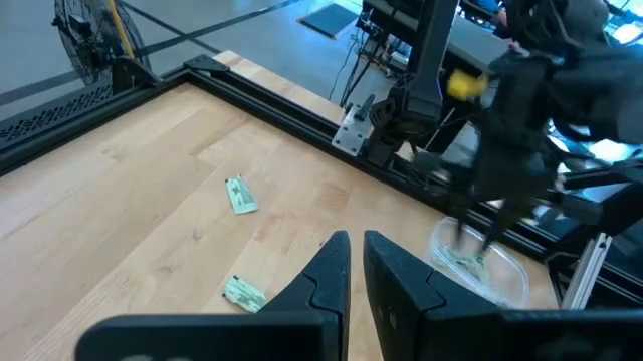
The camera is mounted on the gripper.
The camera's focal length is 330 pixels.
[request] I'm checking: the sachet at (464,263) further than 200 millimetres from the camera?
[1] No [2] Yes
[reply] [2] Yes
[request] If I'm looking through this camera, how far away is the point at (37,332)?
[1] 387 millimetres [2] 255 millimetres [3] 587 millimetres
[reply] [2] 255 millimetres
[request] Looking at this photo, would you say the point at (128,100) is nearer to the camera than the point at (98,72)?
[1] Yes [2] No
[reply] [1] Yes
[request] If I'm looking through this camera, how far away is the bin at (492,273)?
[1] 2273 millimetres [2] 496 millimetres [3] 824 millimetres [4] 1369 millimetres
[reply] [2] 496 millimetres
[request] depth check: the point at (111,298) vs the point at (44,79), which is farther
[1] the point at (44,79) [2] the point at (111,298)
[reply] [1] the point at (44,79)
[request] I'm wondering how far the point at (65,181) is from the sachet at (464,263).
[1] 278 millimetres [2] 519 millimetres
[reply] [2] 519 millimetres
[request] Report the point-to-point distance between the point at (194,230) and the bin at (492,273).
[1] 434 millimetres [2] 822 millimetres [3] 229 millimetres
[reply] [1] 434 millimetres
[request] How far away does the point at (194,230) sit from the point where this was shot?
[1] 180 millimetres [2] 370 millimetres
[reply] [2] 370 millimetres
